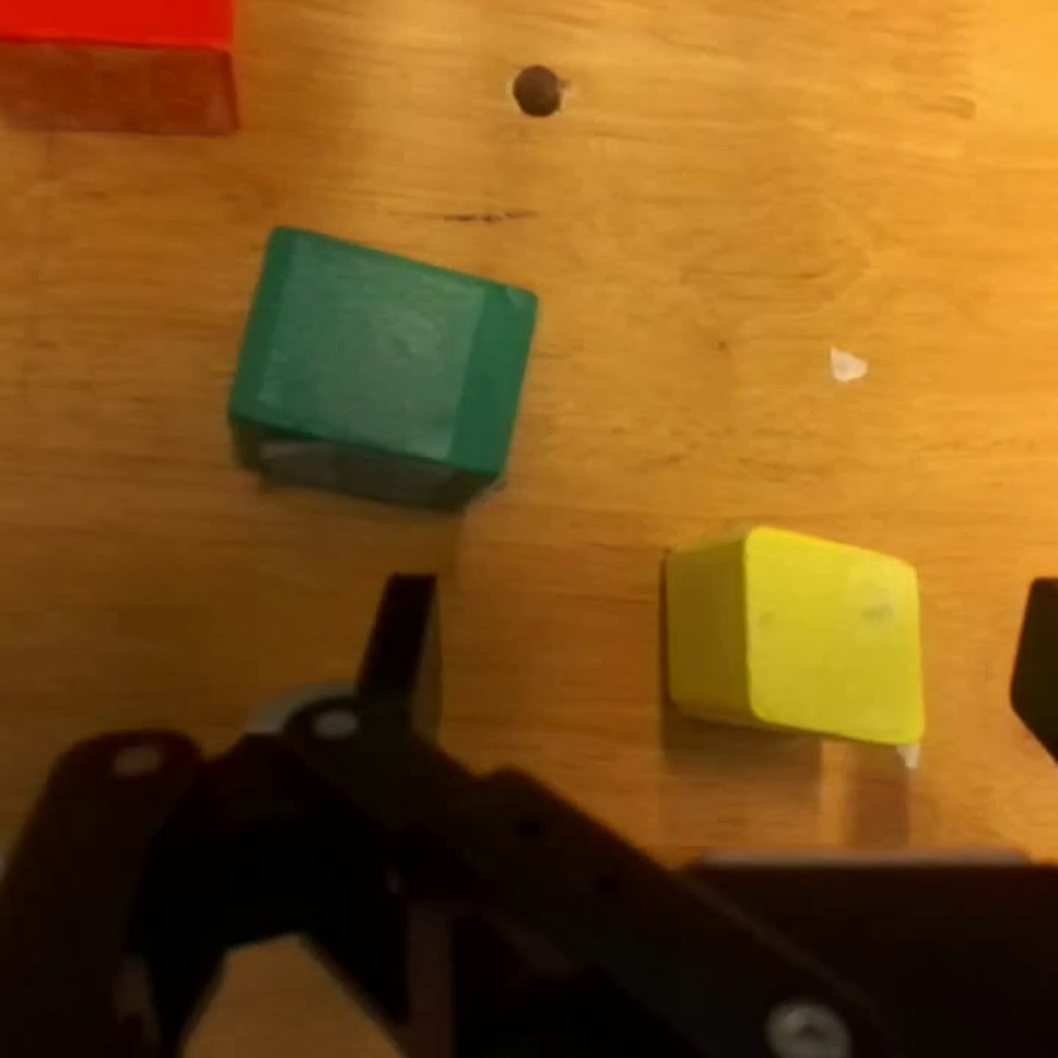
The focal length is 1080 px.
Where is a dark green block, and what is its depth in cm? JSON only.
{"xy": [373, 398], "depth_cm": 14.5}
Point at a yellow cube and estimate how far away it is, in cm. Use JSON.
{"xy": [792, 607], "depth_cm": 16.4}
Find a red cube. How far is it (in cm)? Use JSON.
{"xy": [93, 63], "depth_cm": 16.0}
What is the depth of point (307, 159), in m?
0.187
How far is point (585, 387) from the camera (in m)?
0.195
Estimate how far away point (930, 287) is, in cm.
21.2
